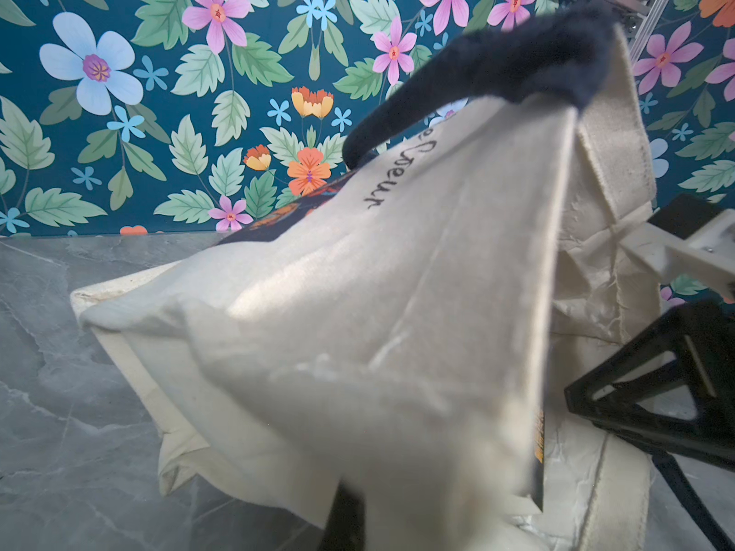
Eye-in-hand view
<question>Is distance camera to point (732, 214) smaller than 300 millimetres? (Y/N)</question>
<answer>Y.</answer>
<question>the camera and point (641, 416) more than 110 millimetres apart? (Y/N)</question>
<answer>Y.</answer>
<question>Does the camera see point (22, 43) from a shorter distance than point (532, 124)? (Y/N)</question>
<answer>N.</answer>
<question>Is point (688, 370) further back in the scene than point (51, 286)? (Y/N)</question>
<answer>N.</answer>
<question>From the camera, how far is point (697, 185)? No need to be exact. Say it as you would aloud.</question>
<answer>Five hundred eleven millimetres.</answer>
